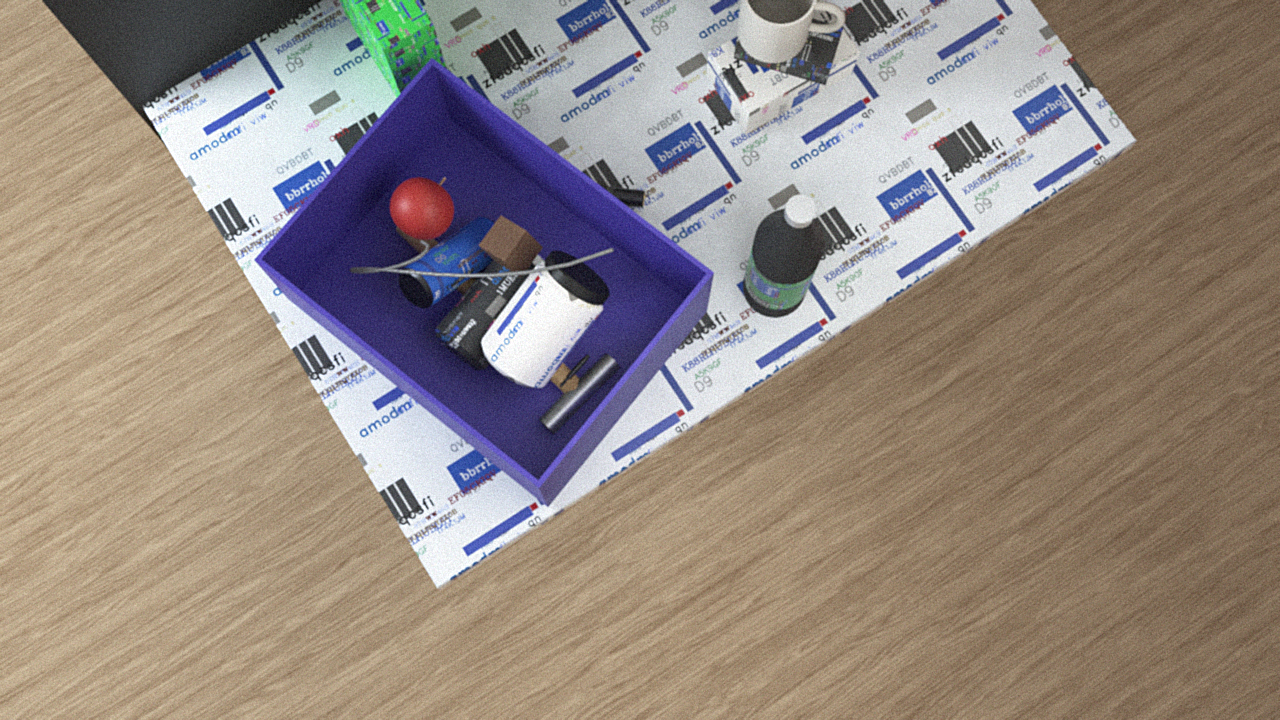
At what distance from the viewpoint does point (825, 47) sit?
176.9cm

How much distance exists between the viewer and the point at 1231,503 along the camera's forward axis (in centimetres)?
259.9

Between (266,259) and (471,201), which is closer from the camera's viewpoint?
(266,259)

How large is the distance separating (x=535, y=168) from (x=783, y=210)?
1.044 ft

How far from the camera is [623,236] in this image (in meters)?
1.775

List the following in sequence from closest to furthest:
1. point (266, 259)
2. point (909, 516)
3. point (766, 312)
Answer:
point (266, 259) < point (766, 312) < point (909, 516)

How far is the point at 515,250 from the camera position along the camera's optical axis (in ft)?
5.638

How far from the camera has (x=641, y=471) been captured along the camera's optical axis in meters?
2.608

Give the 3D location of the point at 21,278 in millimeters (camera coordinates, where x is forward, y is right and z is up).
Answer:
(2679, -1081, 142)

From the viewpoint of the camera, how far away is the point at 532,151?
1.733m

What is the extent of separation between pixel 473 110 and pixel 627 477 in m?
0.991

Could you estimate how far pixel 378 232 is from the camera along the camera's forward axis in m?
1.844

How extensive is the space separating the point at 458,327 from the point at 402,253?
15.2 centimetres

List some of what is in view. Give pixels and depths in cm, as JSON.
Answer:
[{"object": "cube", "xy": [510, 245], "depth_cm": 171.8}, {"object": "can", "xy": [447, 260], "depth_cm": 174.6}]

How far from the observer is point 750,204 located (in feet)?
6.089

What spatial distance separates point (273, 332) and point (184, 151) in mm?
821

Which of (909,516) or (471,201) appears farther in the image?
(909,516)

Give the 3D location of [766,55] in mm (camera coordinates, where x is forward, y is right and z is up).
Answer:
(1746, 144, 347)
